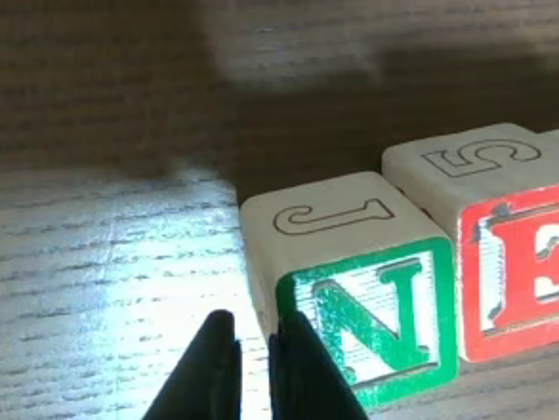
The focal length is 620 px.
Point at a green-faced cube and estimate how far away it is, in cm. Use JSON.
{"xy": [350, 258], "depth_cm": 9.6}
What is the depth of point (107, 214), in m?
0.116
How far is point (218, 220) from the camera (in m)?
0.121
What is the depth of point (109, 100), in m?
0.110
